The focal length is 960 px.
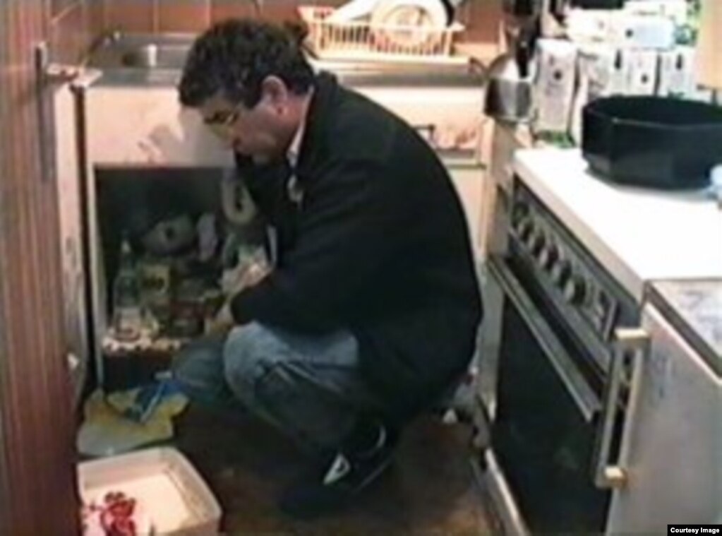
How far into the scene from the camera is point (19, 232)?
1229 millimetres

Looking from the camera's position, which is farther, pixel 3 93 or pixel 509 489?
pixel 509 489

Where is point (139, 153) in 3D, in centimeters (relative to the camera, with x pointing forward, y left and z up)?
(218, 50, 26)

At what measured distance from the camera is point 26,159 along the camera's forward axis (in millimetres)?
1242

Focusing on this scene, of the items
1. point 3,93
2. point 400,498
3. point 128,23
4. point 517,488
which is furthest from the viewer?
point 128,23

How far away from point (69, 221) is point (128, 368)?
466 mm

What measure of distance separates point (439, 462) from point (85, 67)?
3.94 ft

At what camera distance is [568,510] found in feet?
4.88

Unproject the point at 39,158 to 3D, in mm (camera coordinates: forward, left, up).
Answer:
(1303, 438, 149)

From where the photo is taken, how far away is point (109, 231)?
8.23ft

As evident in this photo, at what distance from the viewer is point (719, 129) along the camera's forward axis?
1.49 meters

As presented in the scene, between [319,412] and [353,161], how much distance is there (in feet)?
1.72

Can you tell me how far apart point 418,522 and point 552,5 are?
1.16m

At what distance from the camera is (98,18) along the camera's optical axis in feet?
8.16

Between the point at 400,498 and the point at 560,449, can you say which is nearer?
the point at 560,449

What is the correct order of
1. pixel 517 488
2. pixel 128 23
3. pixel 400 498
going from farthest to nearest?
pixel 128 23 → pixel 400 498 → pixel 517 488

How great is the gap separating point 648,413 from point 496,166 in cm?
104

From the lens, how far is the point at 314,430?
1.97 metres

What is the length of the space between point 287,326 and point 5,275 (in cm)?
80

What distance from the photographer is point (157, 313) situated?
248cm

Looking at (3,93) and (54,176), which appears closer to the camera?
(3,93)

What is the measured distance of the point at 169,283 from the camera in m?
2.49

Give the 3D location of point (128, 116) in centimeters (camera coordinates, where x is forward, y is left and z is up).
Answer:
(215, 52, 34)
